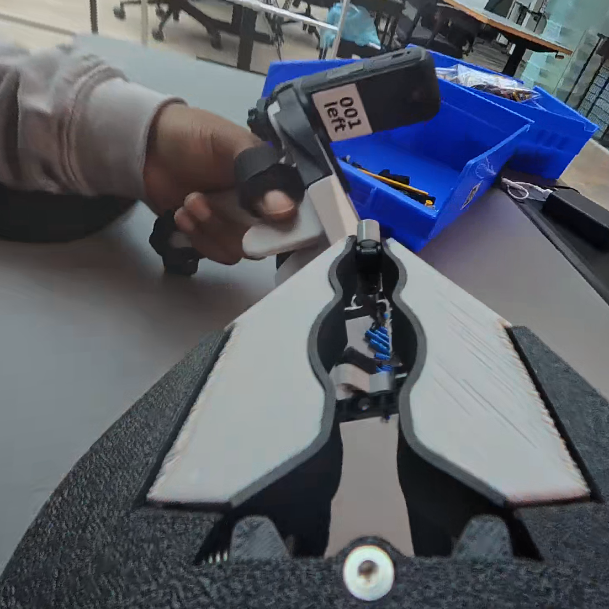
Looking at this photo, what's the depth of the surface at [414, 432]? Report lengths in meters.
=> 0.072
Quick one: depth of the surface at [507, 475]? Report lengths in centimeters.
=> 6.3
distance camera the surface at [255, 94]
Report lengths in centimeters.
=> 64.7
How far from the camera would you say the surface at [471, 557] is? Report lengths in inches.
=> 2.2
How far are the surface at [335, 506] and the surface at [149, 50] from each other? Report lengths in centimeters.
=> 69.1
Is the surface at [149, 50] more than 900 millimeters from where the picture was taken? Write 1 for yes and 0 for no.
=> 0
